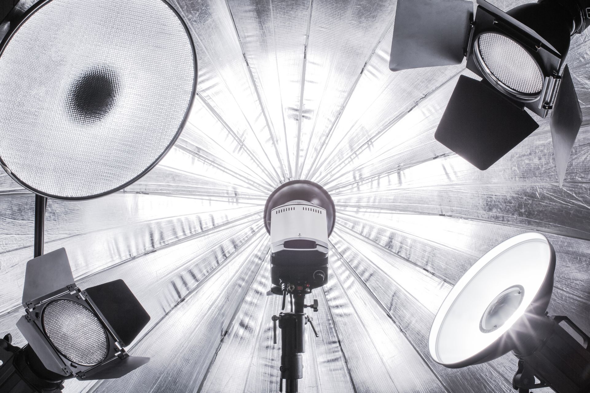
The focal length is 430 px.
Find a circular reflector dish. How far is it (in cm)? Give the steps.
Location: (493, 300)
Endpoints: (437, 362), (547, 240)
Size in the image = √((547 - 437)² + (362 - 240)²) = 164 px
Physical size ≈ 42.0 cm
Distance = focal length × physical size / size in the image = 430 × 42.0 / 164 = 110.1 cm
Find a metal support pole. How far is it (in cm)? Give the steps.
Location: (39, 224)
Endpoints: (37, 257), (41, 196)
Size in the image = √((41 - 37)² + (257 - 196)²) = 61 px
Physical size ≈ 12.9 cm
Distance = focal length × physical size / size in the image = 430 × 12.9 / 61 = 90.9 cm
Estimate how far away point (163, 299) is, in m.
1.264
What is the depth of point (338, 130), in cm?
125.2
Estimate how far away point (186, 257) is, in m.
1.280
